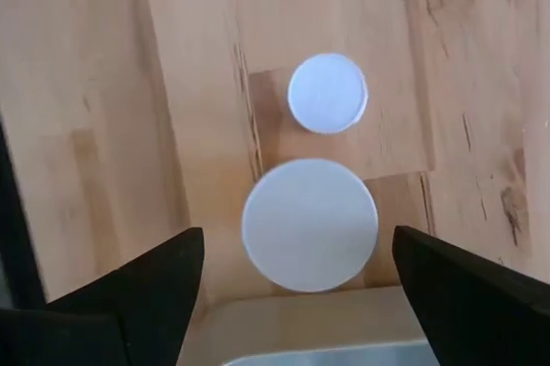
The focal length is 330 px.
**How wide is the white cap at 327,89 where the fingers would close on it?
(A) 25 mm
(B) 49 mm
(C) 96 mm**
A

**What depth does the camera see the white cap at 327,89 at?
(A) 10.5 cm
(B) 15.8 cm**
A

